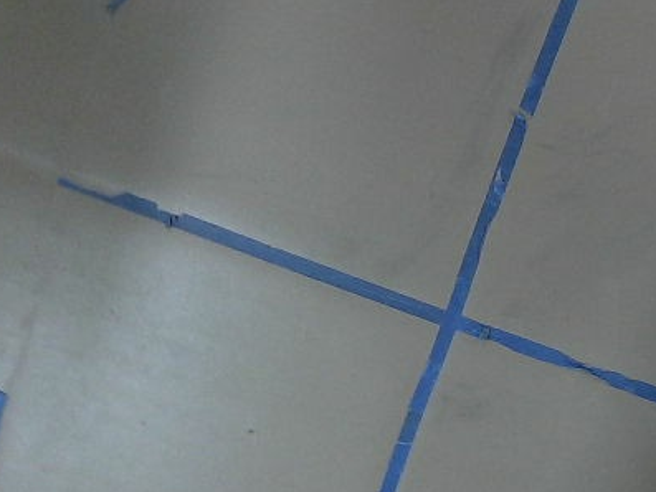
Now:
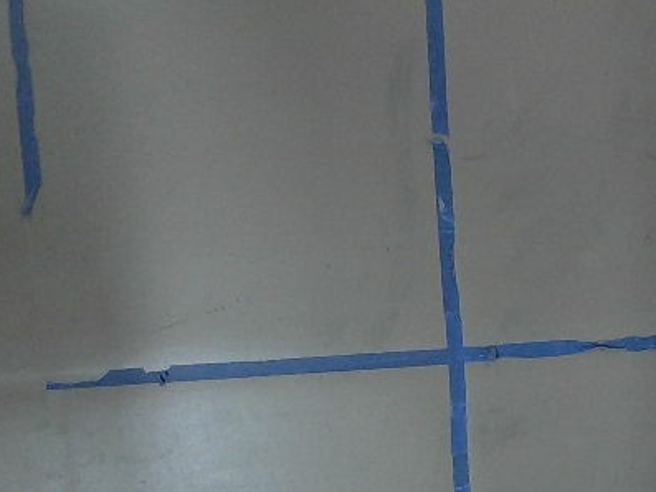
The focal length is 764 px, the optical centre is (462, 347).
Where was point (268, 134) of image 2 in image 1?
[369, 40]
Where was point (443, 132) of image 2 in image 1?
[529, 111]
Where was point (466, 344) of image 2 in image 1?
[465, 314]
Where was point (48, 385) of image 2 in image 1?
[60, 180]
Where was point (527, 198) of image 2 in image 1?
[579, 205]
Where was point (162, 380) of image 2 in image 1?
[170, 223]
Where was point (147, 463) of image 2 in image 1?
[123, 294]
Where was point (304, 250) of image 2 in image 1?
[355, 162]
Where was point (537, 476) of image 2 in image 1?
[477, 462]
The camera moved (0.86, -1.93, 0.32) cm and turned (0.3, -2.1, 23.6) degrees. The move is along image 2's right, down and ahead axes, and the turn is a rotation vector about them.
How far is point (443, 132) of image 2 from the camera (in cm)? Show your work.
Same point in image 1: (529, 111)
Lens distortion: small
Corrected for the turn = (529, 111) rotated by (-0.3, 2.1, -23.6) degrees = (457, 102)
Parallax in y = 102 - 132 = -30 px
Pixels from centre = 102 - 347 = -245 px
Depth = (focal length * move down - pixels from centre * move ahead) / parallax = (764 * (-1.93) - (-245) * 0.32) / (-30) = (-1474.52 - (-78.4)) / (-30) = -1396.12 / (-30) = 46.5 cm
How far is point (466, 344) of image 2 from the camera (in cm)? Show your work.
Same point in image 1: (465, 314)
Lens distortion: small
Corrected for the turn = (465, 314) rotated by (-0.3, 2.1, -23.6) degrees = (480, 314)
Parallax in y = 314 - 344 = -30 px
Pixels from centre = 314 - 347 = -33 px
Depth = (focal length * move down - pixels from centre * move ahead) / parallax = (764 * (-1.93) - (-33) * 0.32) / (-30) = (-1474.52 - (-10.56)) / (-30) = -1463.96 / (-30) = 48.8 cm
